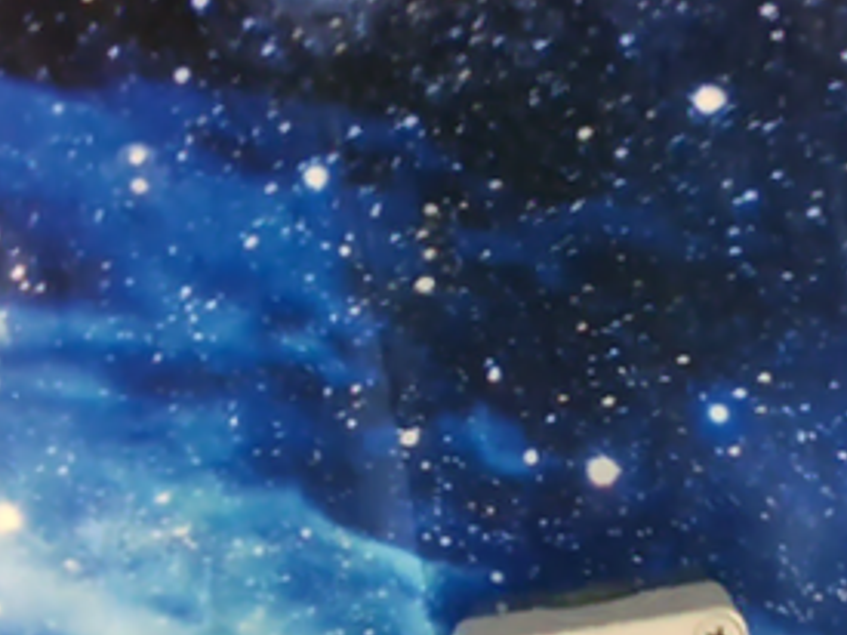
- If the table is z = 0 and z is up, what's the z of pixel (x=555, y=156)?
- It's 0.0 cm up.
